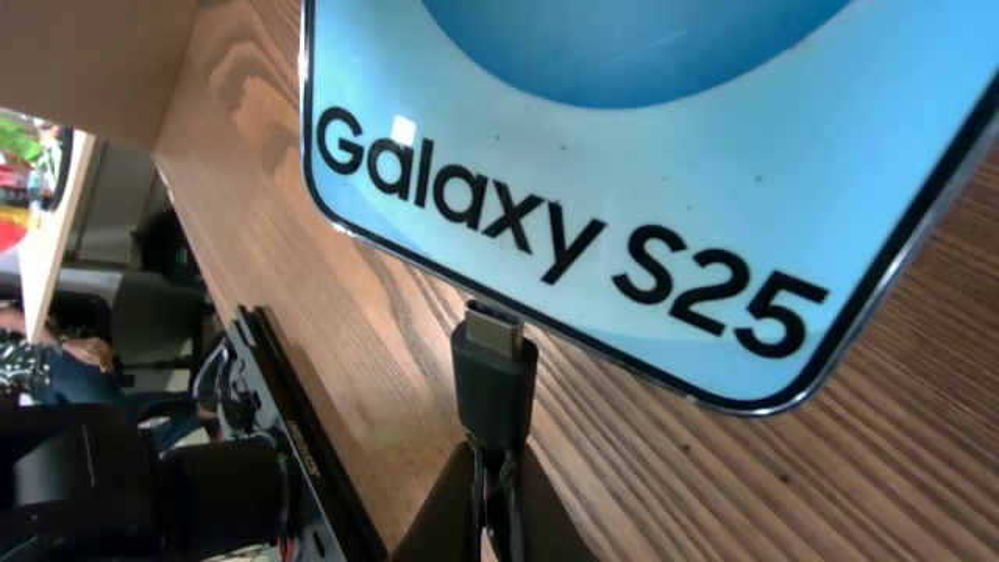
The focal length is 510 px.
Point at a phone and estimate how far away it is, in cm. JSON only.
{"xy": [671, 170], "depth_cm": 4.8}
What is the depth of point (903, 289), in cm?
14.6
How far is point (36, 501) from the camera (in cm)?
20.5
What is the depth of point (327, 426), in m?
0.330
